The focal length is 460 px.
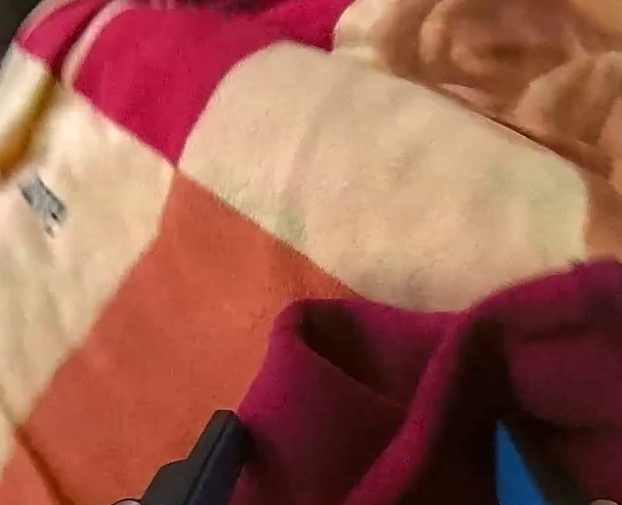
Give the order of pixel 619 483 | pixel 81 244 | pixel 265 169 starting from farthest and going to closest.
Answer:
pixel 81 244
pixel 265 169
pixel 619 483

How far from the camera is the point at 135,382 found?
159mm

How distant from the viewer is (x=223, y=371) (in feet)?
0.50

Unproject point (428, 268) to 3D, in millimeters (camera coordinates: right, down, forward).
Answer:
(33, 4, 129)

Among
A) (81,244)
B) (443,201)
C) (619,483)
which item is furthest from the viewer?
(81,244)

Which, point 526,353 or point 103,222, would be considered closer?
point 526,353

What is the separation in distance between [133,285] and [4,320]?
0.237 ft

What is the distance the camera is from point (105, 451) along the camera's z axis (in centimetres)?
15.0

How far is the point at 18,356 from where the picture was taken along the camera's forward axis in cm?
16.7

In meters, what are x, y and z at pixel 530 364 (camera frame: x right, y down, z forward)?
(0.049, 0.025, 0.093)

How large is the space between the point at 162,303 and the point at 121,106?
0.10 meters

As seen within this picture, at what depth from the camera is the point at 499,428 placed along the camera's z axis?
9.0 cm

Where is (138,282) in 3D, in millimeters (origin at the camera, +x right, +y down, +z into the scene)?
(-68, 10, 172)

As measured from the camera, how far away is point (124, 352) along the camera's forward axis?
163 millimetres

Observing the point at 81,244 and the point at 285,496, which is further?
the point at 81,244

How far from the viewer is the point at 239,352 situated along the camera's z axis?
0.15 meters

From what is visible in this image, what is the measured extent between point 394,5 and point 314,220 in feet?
0.41

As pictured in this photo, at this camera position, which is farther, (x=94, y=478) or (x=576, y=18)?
(x=576, y=18)

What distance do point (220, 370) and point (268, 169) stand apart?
0.07 m

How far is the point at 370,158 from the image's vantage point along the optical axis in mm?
142

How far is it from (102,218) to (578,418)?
189 millimetres

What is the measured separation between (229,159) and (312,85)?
1.56 inches

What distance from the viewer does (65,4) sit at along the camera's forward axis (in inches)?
9.76
